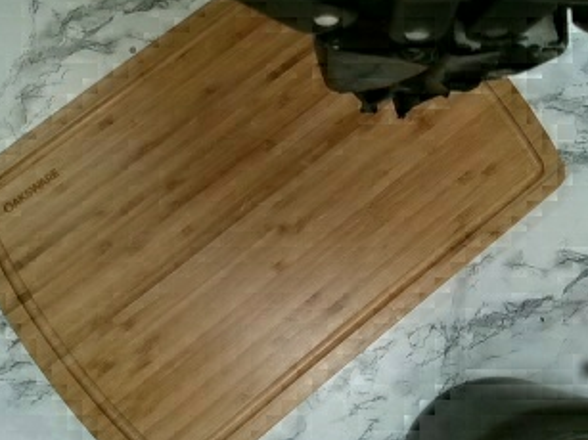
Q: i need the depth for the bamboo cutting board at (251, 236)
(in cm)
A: 45.4 cm
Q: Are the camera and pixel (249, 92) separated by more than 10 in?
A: yes
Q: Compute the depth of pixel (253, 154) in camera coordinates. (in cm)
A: 46.5 cm
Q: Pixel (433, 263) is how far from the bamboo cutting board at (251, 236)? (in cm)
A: 14.1 cm
